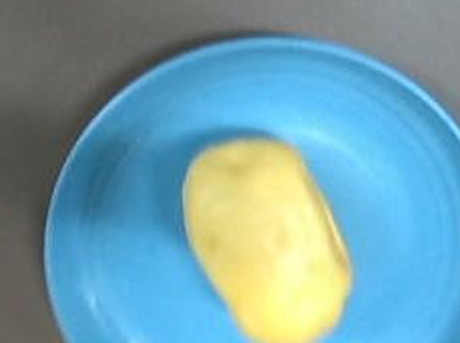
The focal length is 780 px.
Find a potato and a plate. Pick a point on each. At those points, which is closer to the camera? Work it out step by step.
Potato: at (270, 243), depth ~ 30.2 cm
Plate: at (418, 213), depth ~ 34.0 cm
Comparison: 30.2 < 34.0
Answer: potato
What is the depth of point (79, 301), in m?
0.35
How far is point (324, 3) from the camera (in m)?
0.32
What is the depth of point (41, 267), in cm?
36.7
